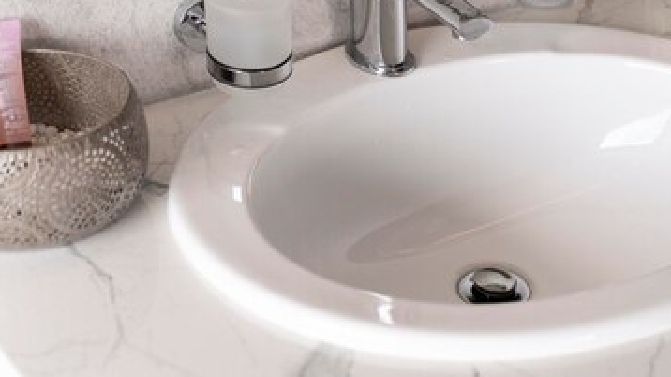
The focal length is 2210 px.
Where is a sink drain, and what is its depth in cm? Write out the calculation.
Pixel: (493, 286)
Opposite edges: (458, 286), (529, 287)
Apparent size = √((529 − 458)² + (287 − 286)²) = 71 px
True size ≈ 5.9 cm
Distance = focal length × true size / apparent size = 2210 × 5.9 / 71 = 183.6 cm
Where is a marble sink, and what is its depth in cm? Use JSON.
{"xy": [506, 192], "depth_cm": 193.1}
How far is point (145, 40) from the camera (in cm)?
183.6
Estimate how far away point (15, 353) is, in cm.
157.0
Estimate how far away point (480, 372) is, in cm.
155.2
